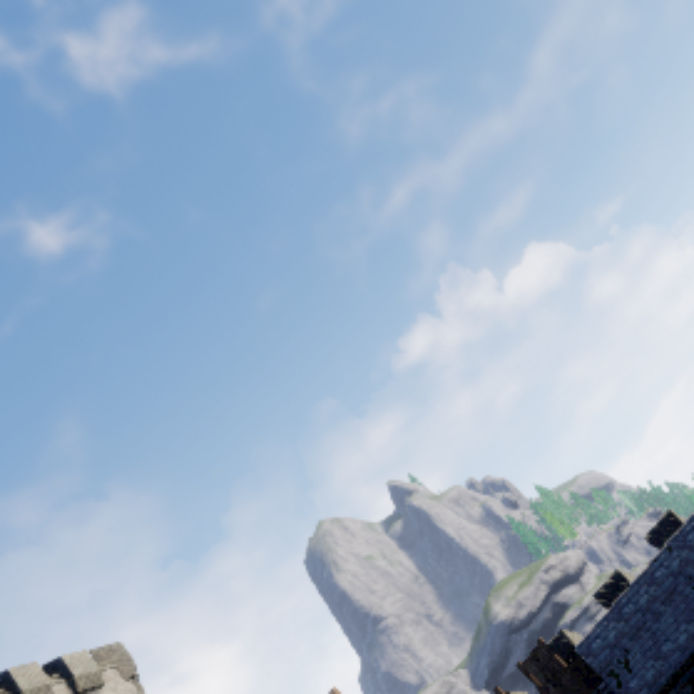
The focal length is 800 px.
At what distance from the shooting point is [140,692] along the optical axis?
39.4 meters

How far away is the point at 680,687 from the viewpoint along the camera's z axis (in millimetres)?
21188

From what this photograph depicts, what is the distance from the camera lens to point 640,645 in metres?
21.9

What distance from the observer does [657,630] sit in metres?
21.7

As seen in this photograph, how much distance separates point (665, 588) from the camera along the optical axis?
21.8 meters

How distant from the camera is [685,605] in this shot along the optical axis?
21382 millimetres
